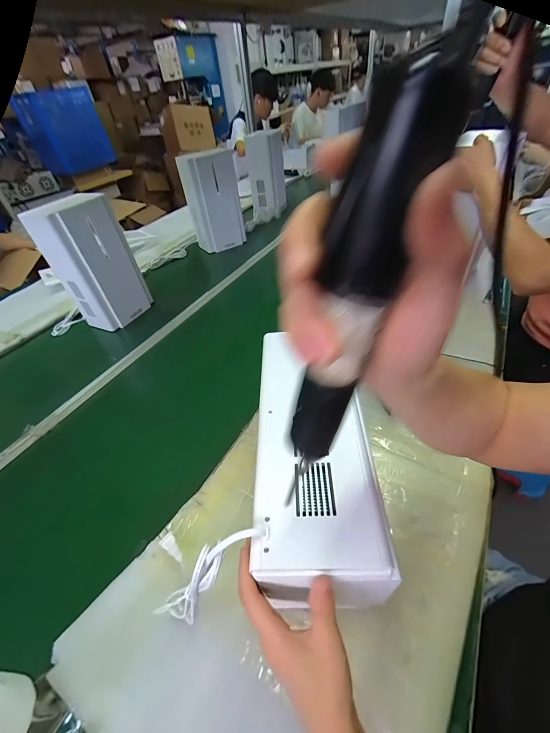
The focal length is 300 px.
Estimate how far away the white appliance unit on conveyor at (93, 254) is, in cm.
92.6
